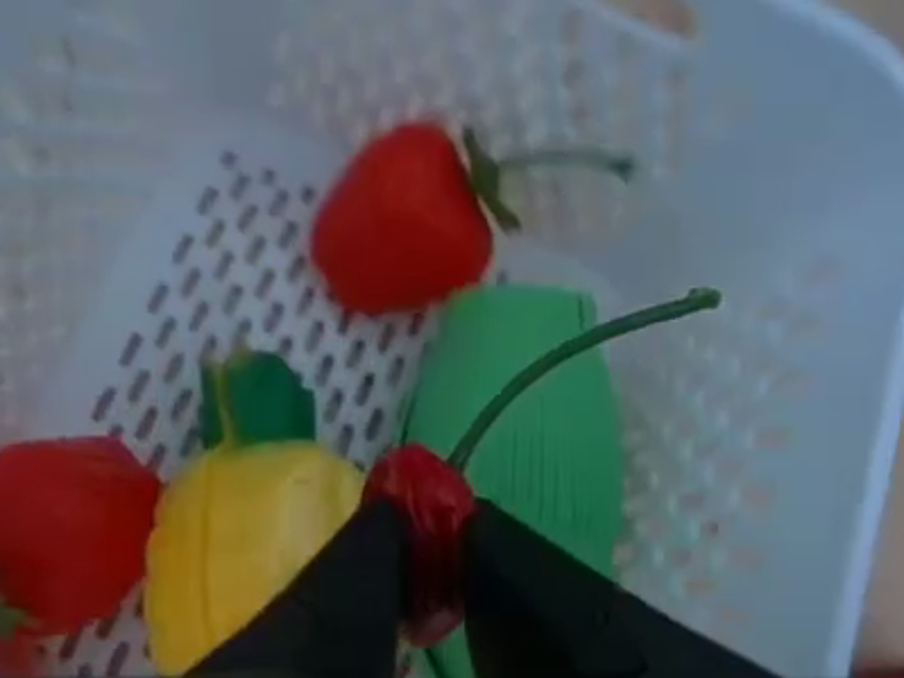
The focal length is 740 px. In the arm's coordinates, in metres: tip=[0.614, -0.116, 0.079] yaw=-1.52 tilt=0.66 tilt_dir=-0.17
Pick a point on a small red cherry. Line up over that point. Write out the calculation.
Small red cherry: pixel (420, 506)
Going straight down, the gripper lands at: (428, 538)
Offset right in the image: about -0.003 m
Offset up in the image: about 0.003 m
Image right, in the arm's axes = (cos(yaw), sin(yaw)) = (cos(-1.52), sin(-1.52)) = (0.051, -0.999)
Image up, in the arm's axes = (-sin(yaw), cos(yaw)) = (0.999, 0.051)
Move = offset right * image right + offset up * image up = -0.003 * (0.051, -0.999) + 0.003 * (0.999, 0.051) = (0.003, 0.003) m
Goal = tip + move = (0.614, -0.116) + (0.003, 0.003) = (0.617, -0.113) m
Length of the move = sqrt(0.003^2 + 0.003^2) = 0.004 m
Lined up before moving (within 0.02 m)? 0.004 < 0.02, so yes
